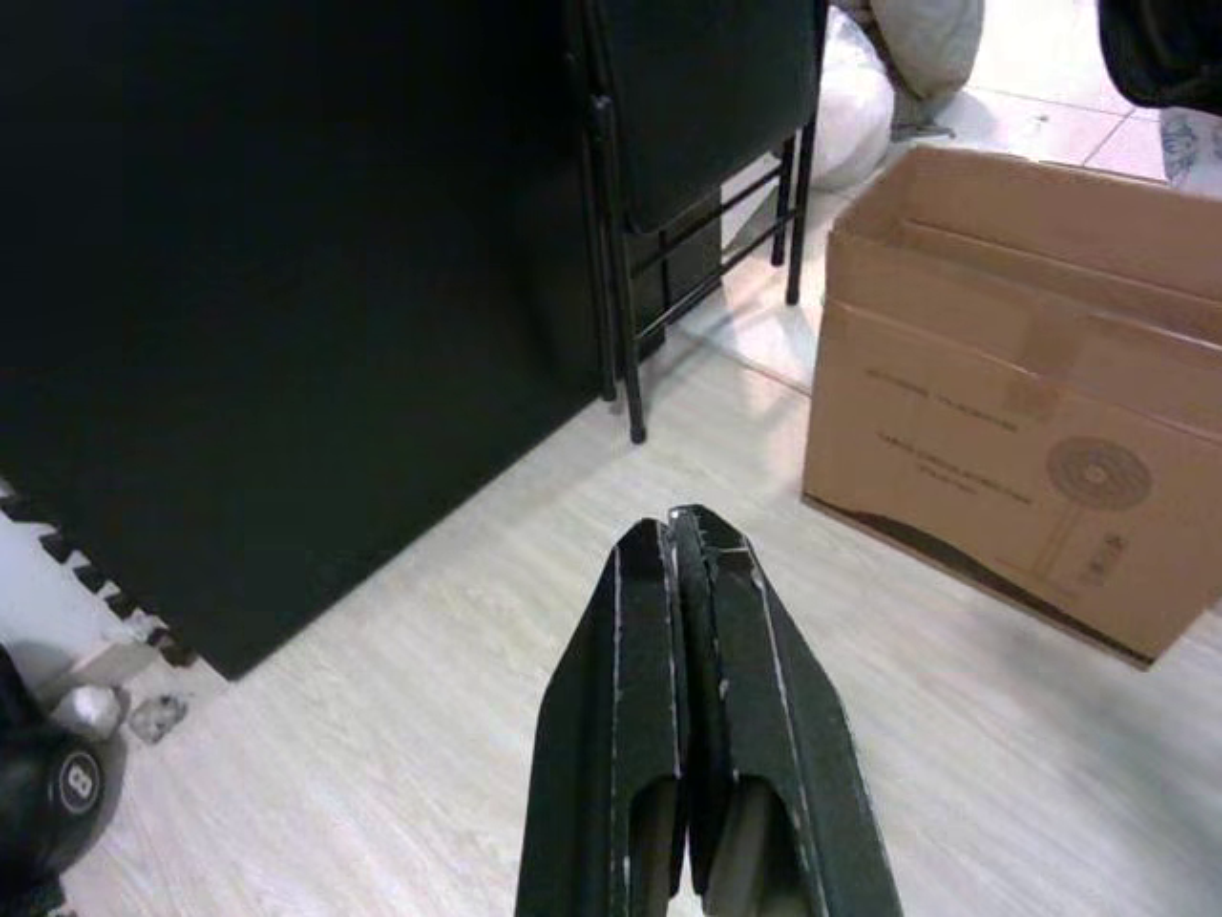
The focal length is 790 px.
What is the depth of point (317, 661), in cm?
97.6
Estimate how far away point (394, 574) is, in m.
1.04
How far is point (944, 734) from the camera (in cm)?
83.3
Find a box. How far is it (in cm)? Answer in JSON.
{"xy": [1011, 438], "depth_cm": 74.3}
